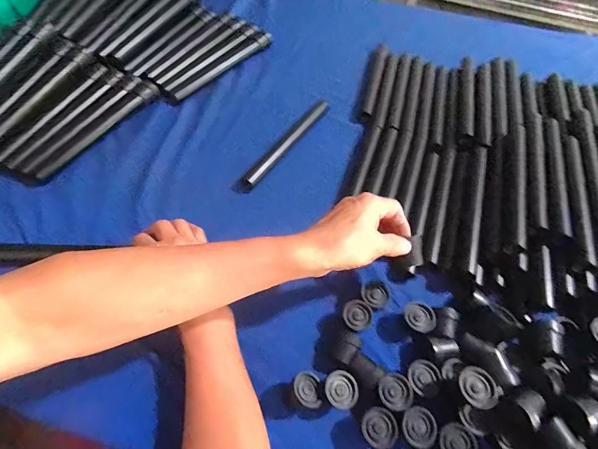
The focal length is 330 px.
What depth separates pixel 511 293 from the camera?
0.421 metres

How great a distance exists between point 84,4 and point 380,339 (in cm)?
79.7

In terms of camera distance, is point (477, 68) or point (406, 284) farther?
point (477, 68)

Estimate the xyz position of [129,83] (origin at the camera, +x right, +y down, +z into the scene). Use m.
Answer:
(-0.305, -0.253, 0.598)

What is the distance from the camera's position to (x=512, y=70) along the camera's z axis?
2.032 feet

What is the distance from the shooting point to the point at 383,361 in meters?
0.384

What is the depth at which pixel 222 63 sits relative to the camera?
25.72 inches

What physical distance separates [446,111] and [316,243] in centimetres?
41.8

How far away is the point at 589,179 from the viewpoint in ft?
1.522

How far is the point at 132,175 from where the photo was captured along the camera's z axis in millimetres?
516

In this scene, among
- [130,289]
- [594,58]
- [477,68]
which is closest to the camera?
[130,289]

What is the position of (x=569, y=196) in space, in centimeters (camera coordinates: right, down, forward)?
(36.1, -3.7, 44.2)

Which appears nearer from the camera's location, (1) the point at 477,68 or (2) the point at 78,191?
(2) the point at 78,191

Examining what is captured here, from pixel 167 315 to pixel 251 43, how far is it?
0.597 meters

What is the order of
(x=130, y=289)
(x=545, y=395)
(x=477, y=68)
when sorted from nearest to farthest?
1. (x=130, y=289)
2. (x=545, y=395)
3. (x=477, y=68)

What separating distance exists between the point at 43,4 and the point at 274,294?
2.261 ft

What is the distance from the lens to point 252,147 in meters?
0.554

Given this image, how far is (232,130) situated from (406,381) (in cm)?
45.6

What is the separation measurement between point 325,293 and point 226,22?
0.615 m

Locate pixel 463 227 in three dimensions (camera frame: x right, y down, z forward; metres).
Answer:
(0.227, 0.004, 0.459)

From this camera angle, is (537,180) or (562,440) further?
(537,180)

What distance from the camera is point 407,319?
0.398 metres

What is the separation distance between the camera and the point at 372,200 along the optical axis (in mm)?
341
